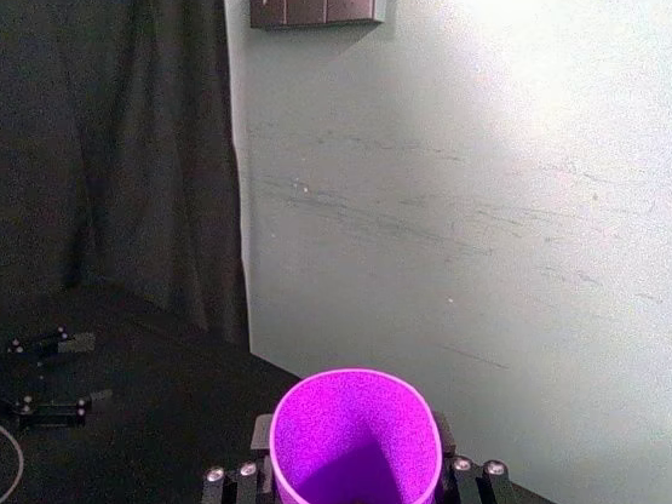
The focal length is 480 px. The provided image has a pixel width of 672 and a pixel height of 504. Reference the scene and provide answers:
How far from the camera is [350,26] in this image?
79.0 centimetres

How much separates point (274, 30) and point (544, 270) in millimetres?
632

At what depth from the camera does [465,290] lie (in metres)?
0.788

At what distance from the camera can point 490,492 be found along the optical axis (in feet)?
0.432

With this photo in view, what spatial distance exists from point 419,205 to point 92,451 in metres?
0.579

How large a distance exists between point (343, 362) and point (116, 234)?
0.524 meters

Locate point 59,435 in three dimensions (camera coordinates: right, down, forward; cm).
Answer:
(-30.7, 20.4, 51.2)

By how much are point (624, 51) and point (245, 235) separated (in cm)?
75.9

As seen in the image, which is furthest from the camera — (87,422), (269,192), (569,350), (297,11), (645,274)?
(269,192)

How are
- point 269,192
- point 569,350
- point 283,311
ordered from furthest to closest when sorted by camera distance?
point 283,311, point 269,192, point 569,350

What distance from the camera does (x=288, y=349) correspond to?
42.62 inches

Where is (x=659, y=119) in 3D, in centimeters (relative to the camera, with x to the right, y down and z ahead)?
(39.0, -16.0, 58.7)

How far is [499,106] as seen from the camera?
27.07 inches

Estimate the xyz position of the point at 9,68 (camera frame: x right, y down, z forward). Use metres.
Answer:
(-0.516, -0.290, 0.729)

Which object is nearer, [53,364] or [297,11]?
[53,364]

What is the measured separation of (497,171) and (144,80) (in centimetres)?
65.0

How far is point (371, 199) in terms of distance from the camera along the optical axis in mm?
850

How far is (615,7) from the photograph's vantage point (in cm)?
58.4

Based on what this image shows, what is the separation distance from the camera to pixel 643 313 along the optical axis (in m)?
0.647

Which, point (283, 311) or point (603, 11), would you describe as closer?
point (603, 11)

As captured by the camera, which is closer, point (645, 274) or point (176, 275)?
point (645, 274)

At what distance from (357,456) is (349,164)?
2.394ft

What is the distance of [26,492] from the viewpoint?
0.442m
